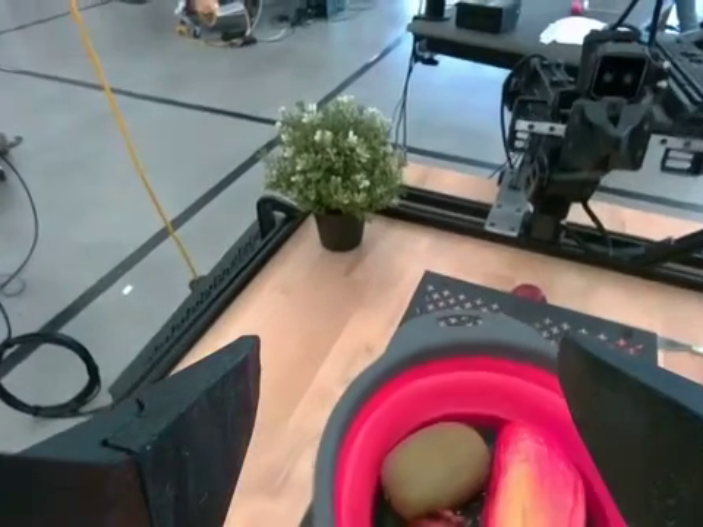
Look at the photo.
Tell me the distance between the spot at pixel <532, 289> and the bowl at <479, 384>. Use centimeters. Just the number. 38.0
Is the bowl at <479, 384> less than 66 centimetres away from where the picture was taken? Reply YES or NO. YES
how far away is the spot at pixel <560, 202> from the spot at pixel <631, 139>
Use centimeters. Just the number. 24.2
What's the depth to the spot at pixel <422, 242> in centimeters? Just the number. 75.6
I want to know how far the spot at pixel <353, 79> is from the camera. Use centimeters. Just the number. 376.3
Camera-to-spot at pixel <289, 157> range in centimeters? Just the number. 60.8
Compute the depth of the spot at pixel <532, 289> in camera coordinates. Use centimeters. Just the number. 66.1
